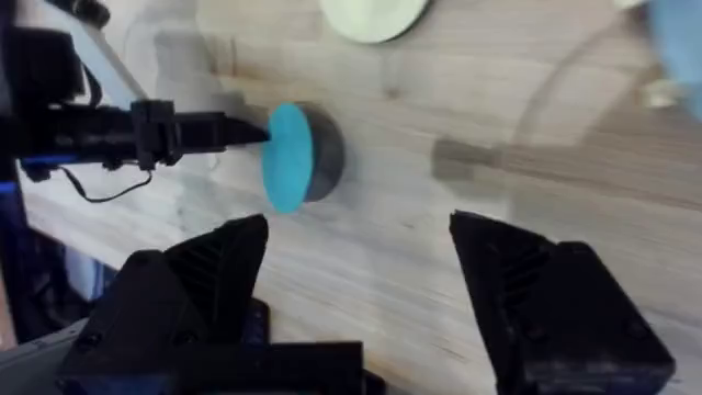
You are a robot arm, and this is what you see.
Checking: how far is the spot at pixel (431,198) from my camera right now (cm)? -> ~38.2 cm
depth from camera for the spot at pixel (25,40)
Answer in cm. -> ~35.6 cm
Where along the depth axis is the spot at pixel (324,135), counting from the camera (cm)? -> ~42.6 cm
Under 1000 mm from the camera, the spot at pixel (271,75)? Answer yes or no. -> Yes
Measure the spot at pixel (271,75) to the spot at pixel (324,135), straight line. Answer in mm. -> ~91 mm
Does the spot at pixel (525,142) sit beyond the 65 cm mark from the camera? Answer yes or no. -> No
